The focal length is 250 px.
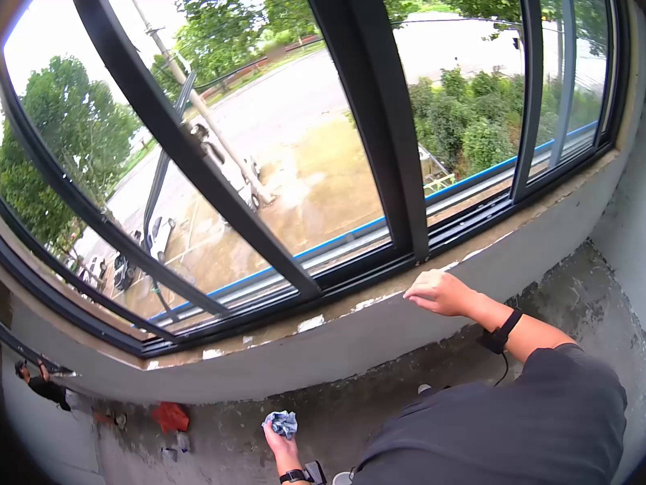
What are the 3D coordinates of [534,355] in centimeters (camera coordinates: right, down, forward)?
(32.6, 18.5, 25.3)

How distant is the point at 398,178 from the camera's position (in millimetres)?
433

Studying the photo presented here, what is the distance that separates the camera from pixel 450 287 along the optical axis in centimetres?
43.0

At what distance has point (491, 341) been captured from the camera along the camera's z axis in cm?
38.9

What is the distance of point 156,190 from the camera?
32.03 inches

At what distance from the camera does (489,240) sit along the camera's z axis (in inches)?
23.59

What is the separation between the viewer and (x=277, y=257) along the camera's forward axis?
532mm

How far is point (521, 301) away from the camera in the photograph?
129.2cm

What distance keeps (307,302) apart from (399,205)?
40.1cm

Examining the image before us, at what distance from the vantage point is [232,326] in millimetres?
749

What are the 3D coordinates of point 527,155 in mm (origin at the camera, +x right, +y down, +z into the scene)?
(530, -220, 455)

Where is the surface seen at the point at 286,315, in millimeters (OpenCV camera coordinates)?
(-113, 224, 744)

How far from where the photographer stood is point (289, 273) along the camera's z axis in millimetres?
587

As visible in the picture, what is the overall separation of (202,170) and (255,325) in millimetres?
555

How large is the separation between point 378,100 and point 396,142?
78 mm

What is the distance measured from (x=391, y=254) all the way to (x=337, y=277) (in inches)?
6.47

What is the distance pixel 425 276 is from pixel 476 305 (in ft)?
0.420
